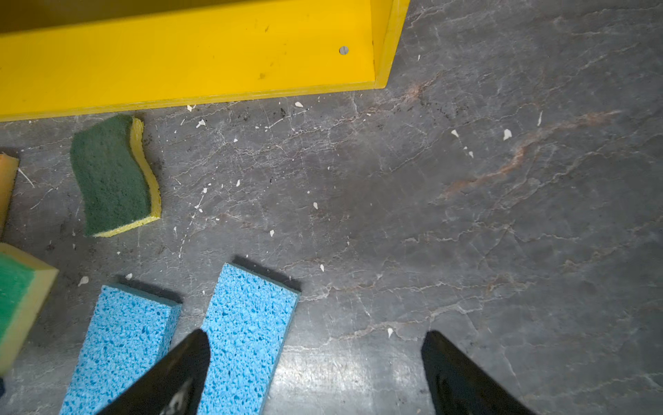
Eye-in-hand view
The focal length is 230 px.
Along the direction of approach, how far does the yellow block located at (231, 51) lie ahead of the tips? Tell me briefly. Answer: 0.237m ahead.
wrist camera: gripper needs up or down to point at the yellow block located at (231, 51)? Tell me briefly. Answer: Up, toward the yellow block located at (231, 51).
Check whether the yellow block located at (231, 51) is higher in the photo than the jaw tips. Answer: Yes.
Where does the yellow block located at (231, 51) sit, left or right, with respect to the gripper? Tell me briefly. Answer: Looks like left.
